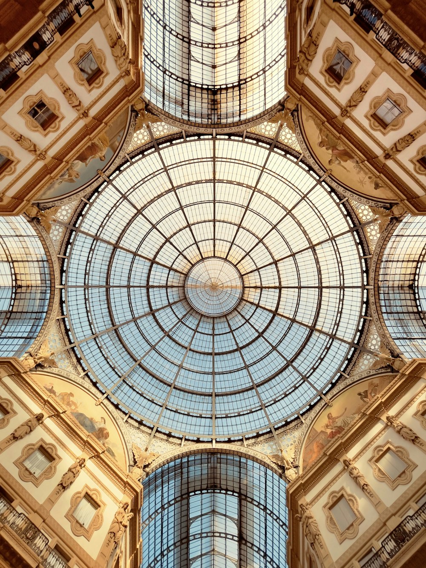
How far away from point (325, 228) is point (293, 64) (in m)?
10.6

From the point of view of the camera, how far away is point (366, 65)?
47.6 ft

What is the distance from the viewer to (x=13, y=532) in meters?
13.3

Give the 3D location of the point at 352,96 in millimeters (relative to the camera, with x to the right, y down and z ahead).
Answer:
(5487, -7381, 15508)

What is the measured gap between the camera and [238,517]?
95.5ft

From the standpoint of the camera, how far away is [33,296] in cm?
2355

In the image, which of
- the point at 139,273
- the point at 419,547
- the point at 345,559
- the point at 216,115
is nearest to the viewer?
the point at 419,547

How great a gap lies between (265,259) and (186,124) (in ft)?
36.8

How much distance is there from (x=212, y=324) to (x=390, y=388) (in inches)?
543

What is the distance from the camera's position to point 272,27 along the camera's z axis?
71.6 ft

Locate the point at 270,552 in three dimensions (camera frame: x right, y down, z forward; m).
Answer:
(3.98, 18.53, 27.20)

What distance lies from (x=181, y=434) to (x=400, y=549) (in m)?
15.6

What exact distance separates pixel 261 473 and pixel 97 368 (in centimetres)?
1262

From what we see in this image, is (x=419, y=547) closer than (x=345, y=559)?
Yes

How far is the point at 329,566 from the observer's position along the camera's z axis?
16.4 metres

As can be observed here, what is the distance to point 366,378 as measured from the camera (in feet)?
75.8

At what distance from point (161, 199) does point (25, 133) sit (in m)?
11.9

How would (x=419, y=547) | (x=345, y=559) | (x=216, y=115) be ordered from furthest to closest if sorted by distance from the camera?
(x=216, y=115), (x=345, y=559), (x=419, y=547)

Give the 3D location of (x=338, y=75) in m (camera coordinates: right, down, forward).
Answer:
(4.98, -8.30, 15.70)

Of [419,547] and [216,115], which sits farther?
[216,115]

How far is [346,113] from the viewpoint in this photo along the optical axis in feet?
53.1

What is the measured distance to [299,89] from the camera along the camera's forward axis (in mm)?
17062
